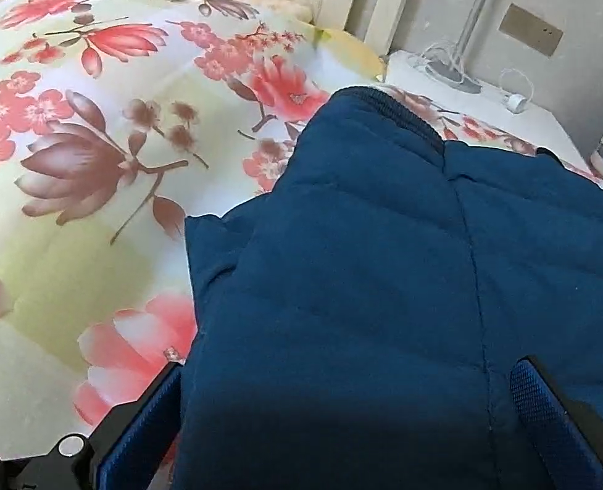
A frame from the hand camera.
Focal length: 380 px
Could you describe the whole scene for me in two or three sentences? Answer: A dark blue padded garment fills much of the view, lying on bedding printed with red, pink and brownish flowers. Parts of the gripper show at the lower left and lower right. Behind the bed there is a white surface with cables and the base of a stand on it, next to a pale wall with a socket or switch plate.
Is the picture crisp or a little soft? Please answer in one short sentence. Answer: The picture is a little soft, with fine details slightly smeared.
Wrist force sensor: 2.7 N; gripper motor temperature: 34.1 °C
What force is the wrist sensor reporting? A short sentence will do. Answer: The wrist force sensor reports 2.7 N.
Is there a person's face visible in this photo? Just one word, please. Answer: No
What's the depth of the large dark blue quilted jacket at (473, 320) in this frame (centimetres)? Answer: I'd say 10.6 centimetres.
